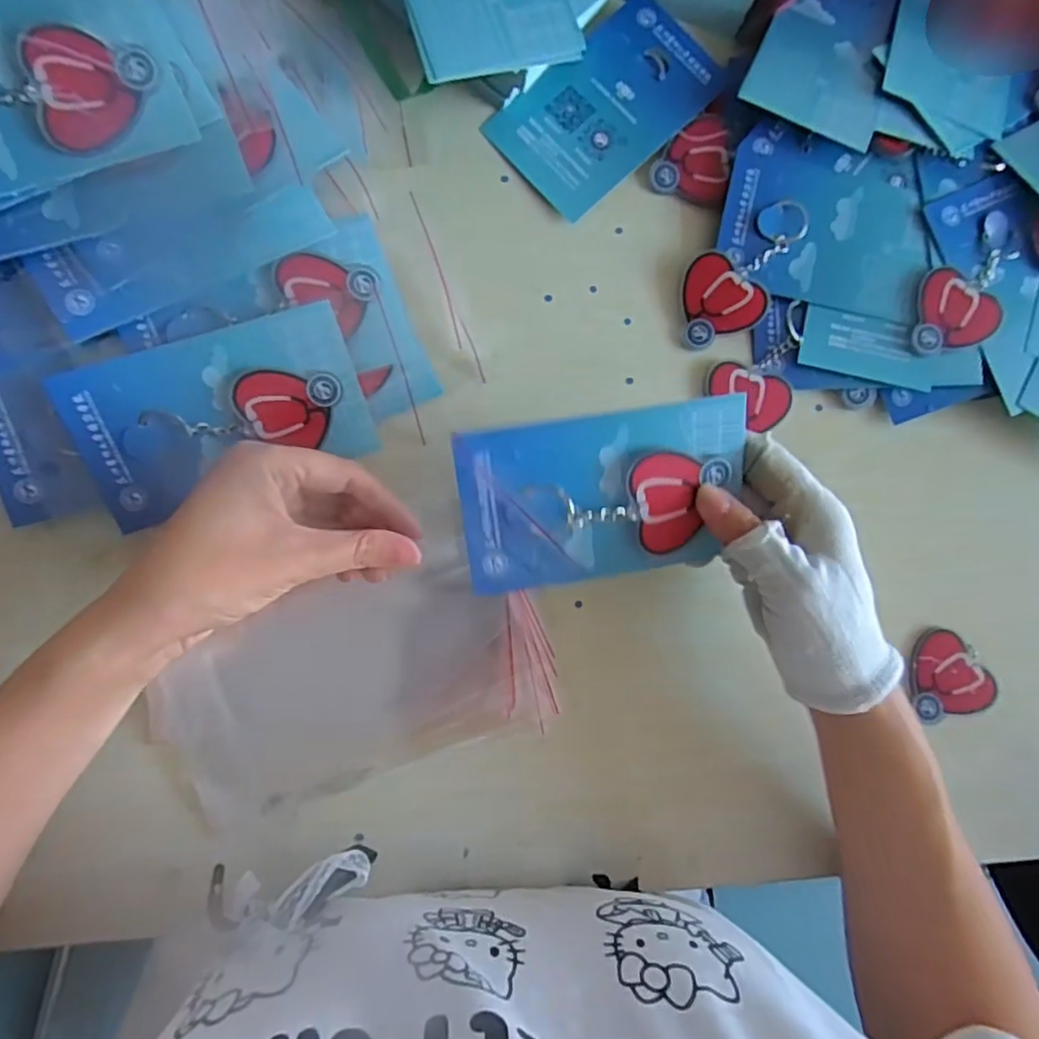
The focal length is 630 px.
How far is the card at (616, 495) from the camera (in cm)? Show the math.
Opposite edges: (460, 515), (743, 476)
True span ≈ 13.1 cm
Span in pixels = √((743 − 460)² + (515 − 476)²) = 286 px
Distance from the camera = focal length × true span / span in pixels = 630 × 13.1 / 286 = 28.9 cm
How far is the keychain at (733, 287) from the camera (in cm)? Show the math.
Opposite edges: (683, 310), (807, 228)
True span ≈ 8.8 cm
Span in pixels = √((807 − 683)² + (310 − 228)²) = 149 px
Distance from the camera = focal length × true span / span in pixels = 630 × 8.8 / 149 = 37.2 cm
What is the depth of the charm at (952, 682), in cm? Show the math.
Opposite edges: (934, 627), (934, 724)
True span ≈ 5.7 cm
Span in pixels = 724 − 627 = 97 px
Distance from the camera = focal length × true span / span in pixels = 630 × 5.7 / 97 = 37.0 cm
